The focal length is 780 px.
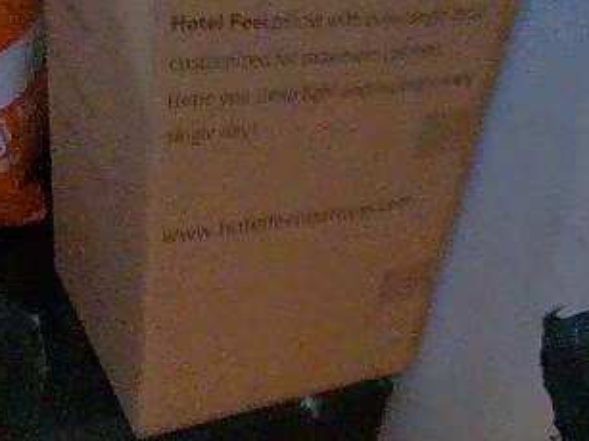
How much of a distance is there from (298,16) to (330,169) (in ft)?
0.252

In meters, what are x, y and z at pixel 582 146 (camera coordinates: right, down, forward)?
(0.126, -0.032, 0.353)

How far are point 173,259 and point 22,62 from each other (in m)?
0.205

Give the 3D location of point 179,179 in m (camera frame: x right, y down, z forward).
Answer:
(-0.048, -0.017, 0.318)

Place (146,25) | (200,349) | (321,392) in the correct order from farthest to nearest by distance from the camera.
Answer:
1. (321,392)
2. (200,349)
3. (146,25)

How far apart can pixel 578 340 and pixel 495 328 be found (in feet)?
1.081

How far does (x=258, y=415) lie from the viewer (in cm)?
42.7

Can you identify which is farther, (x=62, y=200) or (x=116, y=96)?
(x=62, y=200)

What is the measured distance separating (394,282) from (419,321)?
0.046 meters

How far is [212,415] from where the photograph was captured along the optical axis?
1.332 feet

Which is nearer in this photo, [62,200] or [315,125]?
[315,125]

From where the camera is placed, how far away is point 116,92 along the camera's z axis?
0.332 metres

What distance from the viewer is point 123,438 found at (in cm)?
39.6

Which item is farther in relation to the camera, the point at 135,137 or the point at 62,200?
the point at 62,200

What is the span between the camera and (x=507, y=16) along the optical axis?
35.4 cm

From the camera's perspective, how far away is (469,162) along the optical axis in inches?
15.55

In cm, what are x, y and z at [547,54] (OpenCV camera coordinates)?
(11.2, -7.4, 36.0)

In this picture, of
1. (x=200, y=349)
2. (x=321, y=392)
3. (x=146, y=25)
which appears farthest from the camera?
(x=321, y=392)

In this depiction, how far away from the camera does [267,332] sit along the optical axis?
0.392 m

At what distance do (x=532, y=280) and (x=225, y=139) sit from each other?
172 millimetres

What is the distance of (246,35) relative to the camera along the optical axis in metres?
0.296

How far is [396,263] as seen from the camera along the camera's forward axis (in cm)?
41.1

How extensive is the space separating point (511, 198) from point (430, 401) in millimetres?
144
